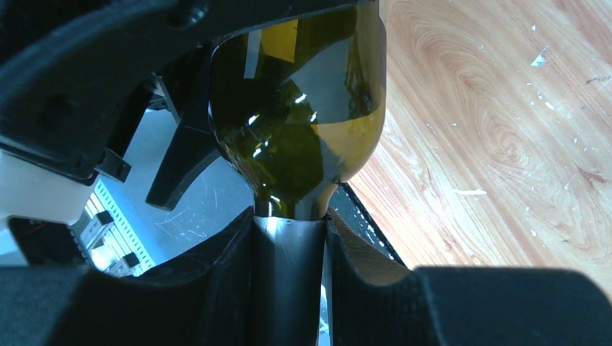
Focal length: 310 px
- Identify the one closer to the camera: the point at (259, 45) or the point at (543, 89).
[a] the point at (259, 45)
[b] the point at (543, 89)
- a
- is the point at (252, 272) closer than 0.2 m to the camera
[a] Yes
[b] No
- a
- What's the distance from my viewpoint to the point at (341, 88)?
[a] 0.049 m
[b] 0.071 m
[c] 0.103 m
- c
